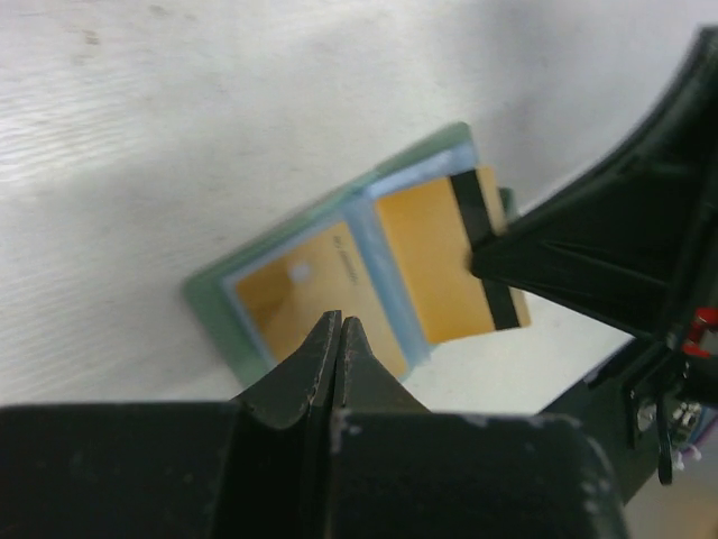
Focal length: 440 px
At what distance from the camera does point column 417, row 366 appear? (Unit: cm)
23.7 cm.
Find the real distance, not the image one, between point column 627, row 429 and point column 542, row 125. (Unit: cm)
27.9 cm.
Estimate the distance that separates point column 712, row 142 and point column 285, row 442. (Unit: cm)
15.5 cm.
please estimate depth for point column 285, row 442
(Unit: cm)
4.3 cm.
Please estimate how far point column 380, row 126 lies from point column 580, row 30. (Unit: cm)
15.7 cm.
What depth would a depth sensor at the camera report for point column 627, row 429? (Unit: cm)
37.5 cm.
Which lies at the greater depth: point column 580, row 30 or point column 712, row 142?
Point column 580, row 30.
